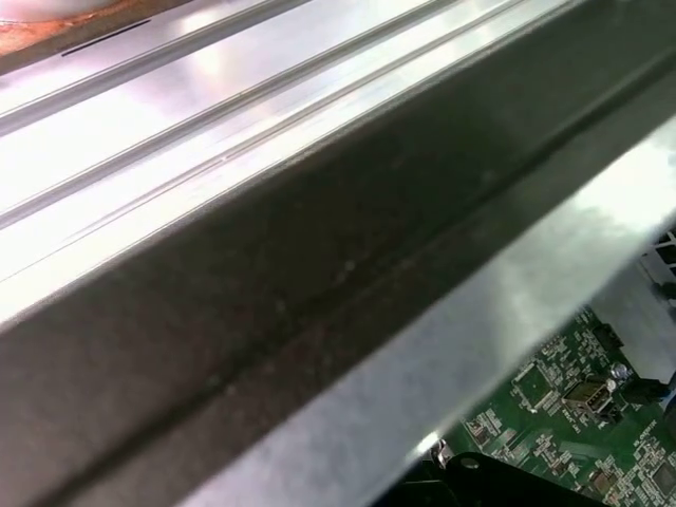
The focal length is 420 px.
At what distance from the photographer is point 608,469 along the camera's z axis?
0.192 m

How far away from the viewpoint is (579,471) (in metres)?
0.188

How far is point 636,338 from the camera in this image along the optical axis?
8.85 inches

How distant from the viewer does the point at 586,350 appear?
0.202 m

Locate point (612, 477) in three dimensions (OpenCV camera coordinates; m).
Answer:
(0.127, 0.101, 0.191)

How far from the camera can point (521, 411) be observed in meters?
0.188

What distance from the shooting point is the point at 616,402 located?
0.646 ft

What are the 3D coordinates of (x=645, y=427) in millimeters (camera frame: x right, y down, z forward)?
(150, 82, 201)

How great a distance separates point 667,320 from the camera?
0.232 m

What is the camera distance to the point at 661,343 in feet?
0.743

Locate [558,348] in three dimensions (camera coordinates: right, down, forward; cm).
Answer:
(10.6, 4.2, 19.9)

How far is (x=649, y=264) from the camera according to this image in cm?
23.7
